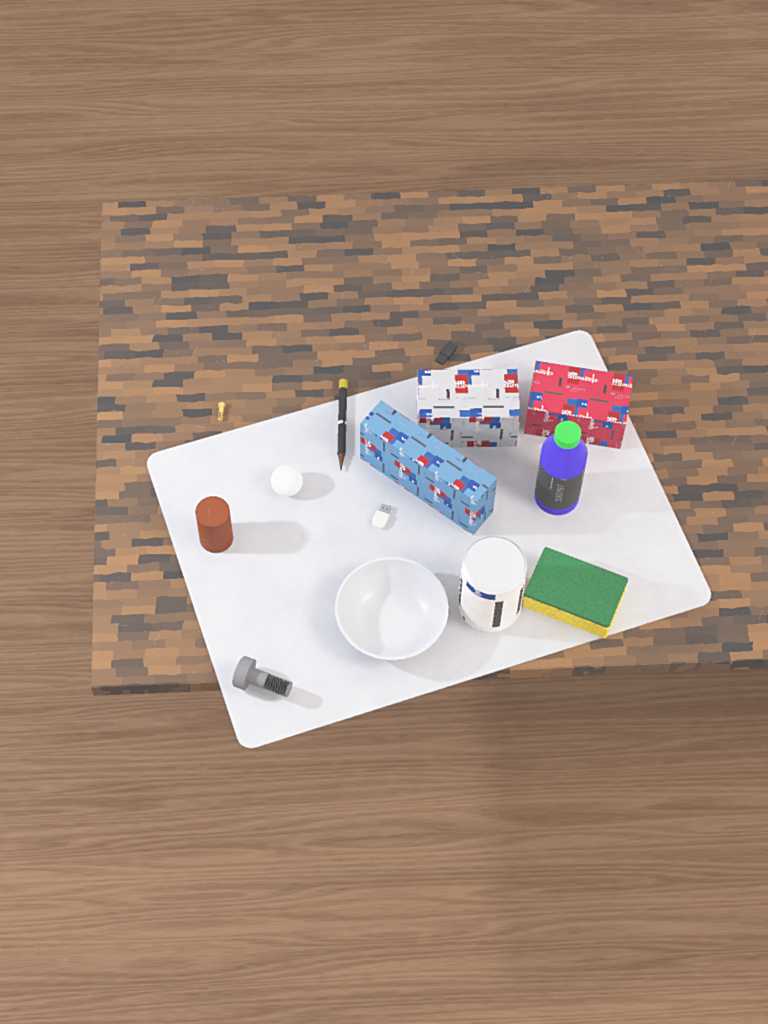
Query: Is the box @ [427, 467] more distant from the camera than 4 meters?
Result: no
Query: Tell me whether the bottle @ [561, 470] is closer to the camera than the surface at [220, 710].
Result: yes
Query: What is the true 3D distance from the bolt @ [258, 678] to the can @ [492, 583]?
Result: 0.29 meters
Query: Relative to the camera, is the surface at [293, 762] nearer than the can @ [492, 583]?
Result: no
Query: What's the distance to the bolt @ [258, 678] from the camera position?
Result: 2.27 meters
Query: The surface at [19, 998] to the box @ [427, 467], how far?
Result: 1.01 meters
